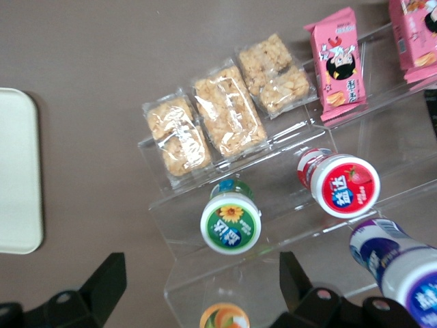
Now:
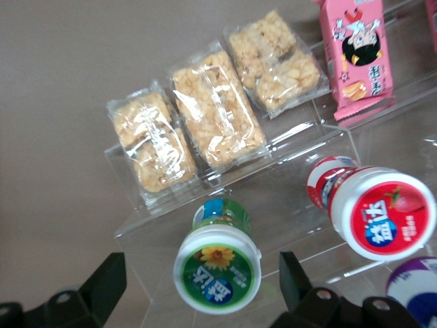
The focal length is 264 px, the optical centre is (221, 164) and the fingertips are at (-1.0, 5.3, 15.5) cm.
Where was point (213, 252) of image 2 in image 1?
[228, 210]
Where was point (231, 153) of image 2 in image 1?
[239, 146]
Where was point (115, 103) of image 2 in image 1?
[149, 105]
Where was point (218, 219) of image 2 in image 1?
[230, 190]
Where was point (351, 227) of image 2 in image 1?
[323, 194]
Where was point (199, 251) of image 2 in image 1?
[218, 209]
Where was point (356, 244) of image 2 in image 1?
[326, 206]
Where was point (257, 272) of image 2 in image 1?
[258, 224]
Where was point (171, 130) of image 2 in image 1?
[192, 127]
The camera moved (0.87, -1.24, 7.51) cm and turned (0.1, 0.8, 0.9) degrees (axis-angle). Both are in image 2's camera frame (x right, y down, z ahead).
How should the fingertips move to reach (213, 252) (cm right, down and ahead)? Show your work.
Same point in image 1: (228, 210)
Lens distortion: small
Without the rotation = (228, 210) rotated by (-0.1, -0.8, -0.9) degrees = (225, 210)
Disparity in y = 210 - 252 = -42 px
Pixels from centre = 210 - 164 = 46 px
Depth = (focal length · move down - pixels from centre · move ahead) / disparity = (264 · (-1.24) - 46 · 7.51) / (-42) = (-327.36 - 345.46) / (-42) = -672.82 / (-42) = 16.0 cm
Right of the camera = (x - centre x) · depth / focal length = (213 - 221) · 16.0 / 264 = -0.5 cm
Down from the camera = (y - centre y) · depth / focal length = (252 - 164) · 16.0 / 264 = 5.3 cm
From the fingertips = (right, down, depth) - fingertips = (-0.5, 5.3, 16.0) - (-1.0, 5.3, 15.5) = (0.5, 0.0, 0.5) cm
Would closing now pinch that exact spot? maybe
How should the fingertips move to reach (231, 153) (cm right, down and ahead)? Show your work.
Same point in image 1: (239, 146)
Lens distortion: small
Without the rotation = (239, 146) rotated by (-0.1, -0.8, -0.9) degrees = (235, 146)
Disparity in y = 146 - 153 = -7 px, too small to triangulate
Depth by eye ≈ 26.8 cm
Right of the camera = (x - centre x) · depth / focal length = (231 - 221) · 26.8 / 264 = 1.0 cm
Down from the camera = (y - centre y) · depth / focal length = (153 - 164) · 26.8 / 264 = -1.1 cm
From the fingertips = (right, down, depth) - fingertips = (1.0, -1.1, 26.8) - (-1.0, 5.3, 15.5) = (2.0, -6.4, 11.3) cm
Would closing now pinch that exact spot? no
